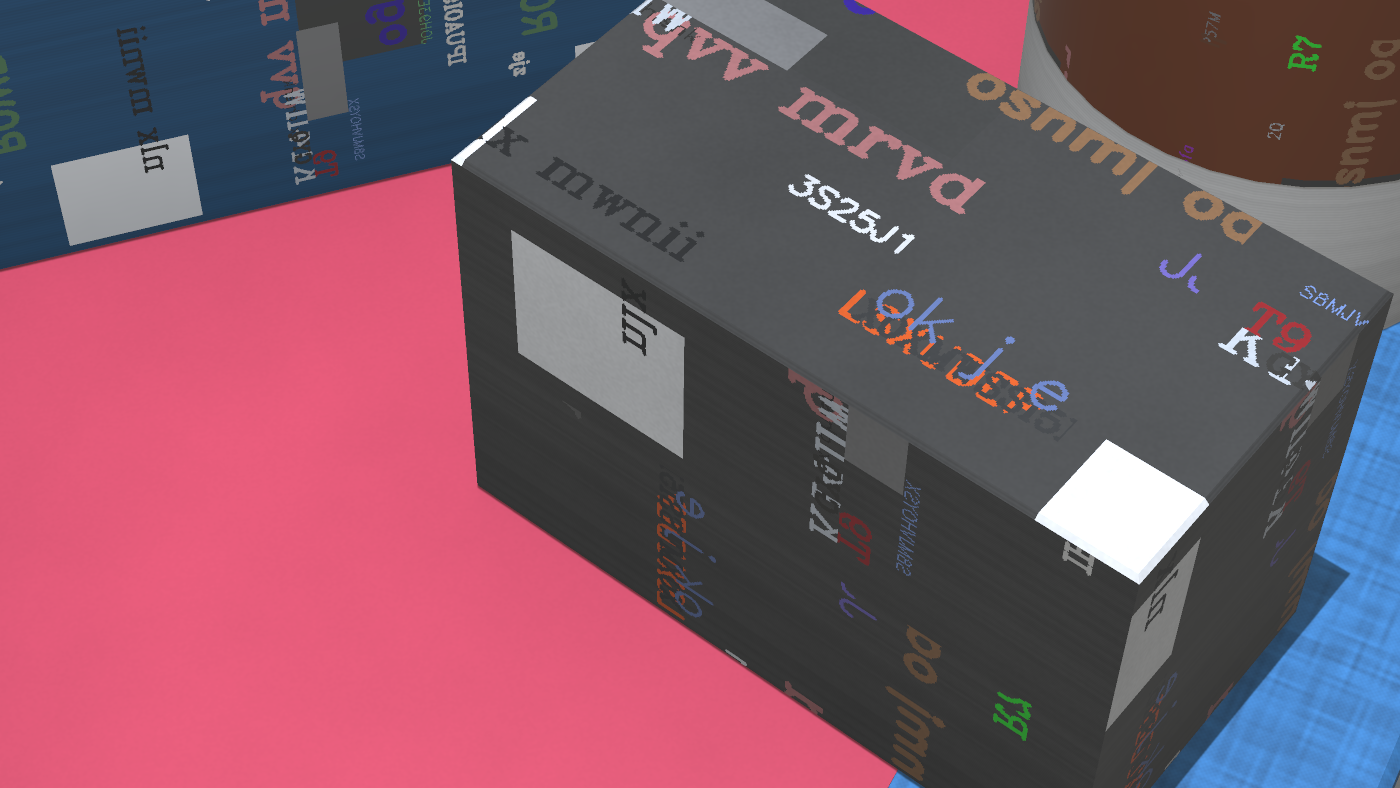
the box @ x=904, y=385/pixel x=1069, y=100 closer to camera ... The box @ x=904, y=385.
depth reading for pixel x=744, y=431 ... 0.394 meters.
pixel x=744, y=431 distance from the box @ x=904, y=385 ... 0.030 meters.
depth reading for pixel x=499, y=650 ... 0.440 meters.
